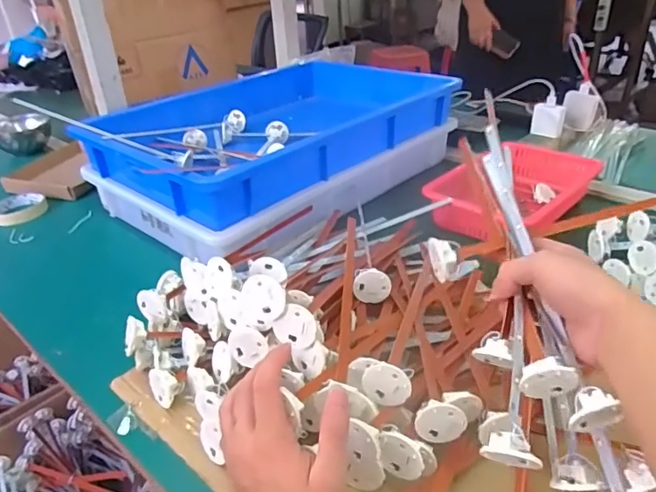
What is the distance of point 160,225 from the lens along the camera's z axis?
0.74 metres

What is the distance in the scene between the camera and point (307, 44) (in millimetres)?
1809

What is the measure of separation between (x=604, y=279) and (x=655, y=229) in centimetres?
35.9

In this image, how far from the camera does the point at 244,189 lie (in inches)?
25.02

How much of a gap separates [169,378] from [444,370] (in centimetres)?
25.6

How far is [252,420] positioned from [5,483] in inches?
34.35

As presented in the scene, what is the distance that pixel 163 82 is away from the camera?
4.013ft

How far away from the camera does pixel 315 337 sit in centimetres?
44.1

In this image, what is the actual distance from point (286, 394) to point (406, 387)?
0.322 ft

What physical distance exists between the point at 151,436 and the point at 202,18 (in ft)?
3.22

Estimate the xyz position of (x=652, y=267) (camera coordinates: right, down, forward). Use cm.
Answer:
(35.7, 2.3, 59.6)

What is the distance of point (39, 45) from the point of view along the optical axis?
1816 millimetres

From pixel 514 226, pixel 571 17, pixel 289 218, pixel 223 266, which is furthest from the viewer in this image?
pixel 571 17

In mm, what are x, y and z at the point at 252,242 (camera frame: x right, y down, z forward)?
(-95, -5, 667)

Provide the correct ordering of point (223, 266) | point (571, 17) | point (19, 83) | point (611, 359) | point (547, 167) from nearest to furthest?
1. point (611, 359)
2. point (223, 266)
3. point (547, 167)
4. point (19, 83)
5. point (571, 17)

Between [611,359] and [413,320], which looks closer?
[611,359]

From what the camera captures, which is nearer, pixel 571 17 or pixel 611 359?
pixel 611 359

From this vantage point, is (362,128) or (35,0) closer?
(362,128)

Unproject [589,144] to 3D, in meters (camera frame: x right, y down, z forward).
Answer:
(0.454, -0.177, 0.933)

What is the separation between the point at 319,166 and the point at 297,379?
14.23 inches

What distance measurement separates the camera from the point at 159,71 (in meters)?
1.20

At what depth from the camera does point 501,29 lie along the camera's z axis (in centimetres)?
177.1

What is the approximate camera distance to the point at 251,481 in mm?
372
